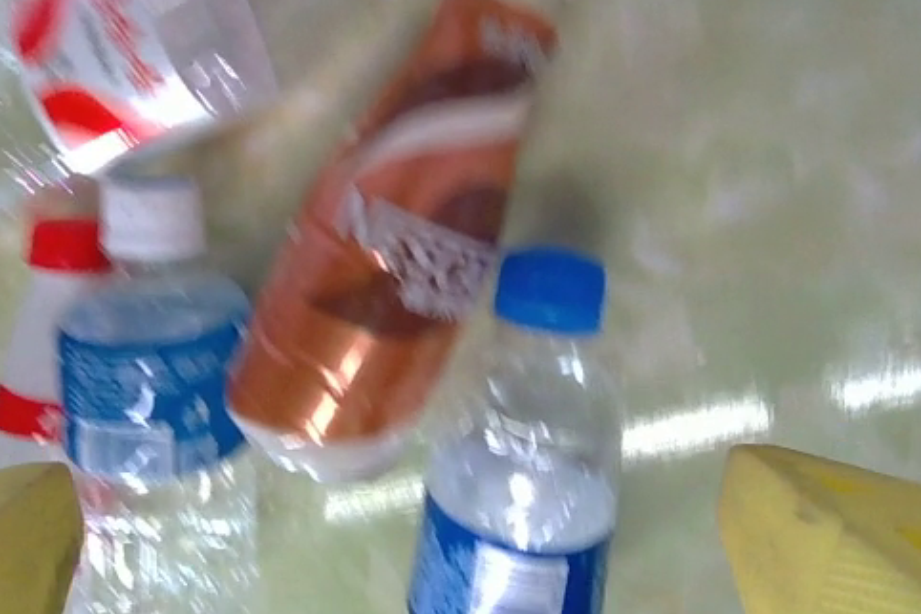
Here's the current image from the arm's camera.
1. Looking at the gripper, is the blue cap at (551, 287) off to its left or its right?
right
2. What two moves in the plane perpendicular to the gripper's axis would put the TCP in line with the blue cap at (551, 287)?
right: 1.7 inches / down: 1.3 inches
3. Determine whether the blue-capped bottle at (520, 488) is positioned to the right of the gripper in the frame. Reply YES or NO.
YES
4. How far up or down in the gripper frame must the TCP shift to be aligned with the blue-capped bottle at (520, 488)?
down: 3.2 inches
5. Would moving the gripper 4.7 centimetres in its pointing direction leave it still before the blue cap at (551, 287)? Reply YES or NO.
YES
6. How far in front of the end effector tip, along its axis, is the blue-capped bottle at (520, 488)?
3.1 inches
